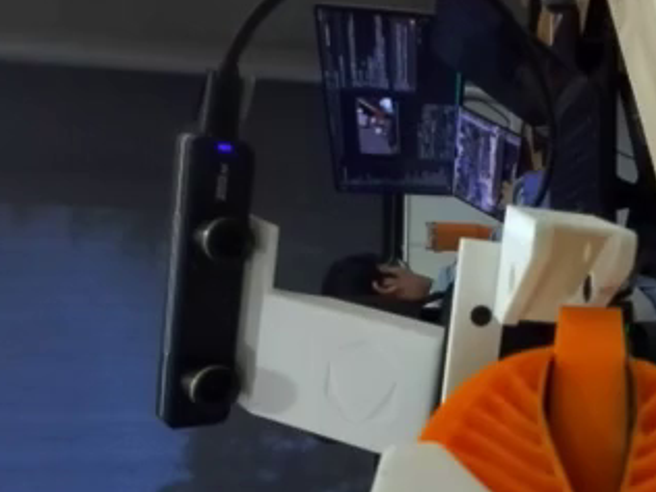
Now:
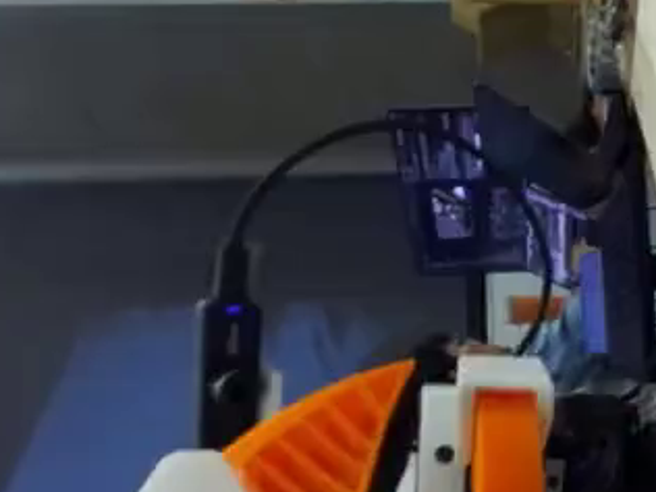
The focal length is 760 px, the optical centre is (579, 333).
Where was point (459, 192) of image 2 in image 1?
[387, 104]
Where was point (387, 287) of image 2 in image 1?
[298, 202]
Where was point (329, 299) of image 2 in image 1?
hidden
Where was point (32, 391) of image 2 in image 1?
out of view
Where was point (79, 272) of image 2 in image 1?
out of view
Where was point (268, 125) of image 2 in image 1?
[170, 13]
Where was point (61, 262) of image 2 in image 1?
out of view
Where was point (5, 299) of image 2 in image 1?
out of view
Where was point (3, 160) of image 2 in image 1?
out of view
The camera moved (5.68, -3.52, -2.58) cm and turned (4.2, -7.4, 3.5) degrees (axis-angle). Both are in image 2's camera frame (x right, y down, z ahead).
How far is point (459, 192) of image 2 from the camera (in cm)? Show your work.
Match in image 1: (387, 104)
Lens distortion: small
Without the rotation = (387, 104) rotated by (-4.2, 7.4, -3.5) degrees = (480, 177)
Disparity in x = 480 − 459 = 21 px
Pixels from centre = 480 − 579 = -99 px
Depth = (focal length × move right − pixels from centre × move ahead) ÷ disparity = (760 × 5.68 − (-99) × (-2.58)) ÷ 21 = (4316.8 − 255.42) ÷ 21 = 4061.38 ÷ 21 = 193.4 cm
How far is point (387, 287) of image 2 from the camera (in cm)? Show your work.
Match in image 1: (298, 202)
Lens distortion: small
Without the rotation = (298, 202) rotated by (-4.2, 7.4, -3.5) degrees = (402, 276)
Disparity in x = 402 − 387 = 15 px
Pixels from centre = 402 − 579 = -177 px
Depth = (focal length × move right − pixels from centre × move ahead) ÷ disparity = (760 × 5.68 − (-177) × (-2.58)) ÷ 15 = (4316.8 − 456.66) ÷ 15 = 3860.14 ÷ 15 = 257.3 cm
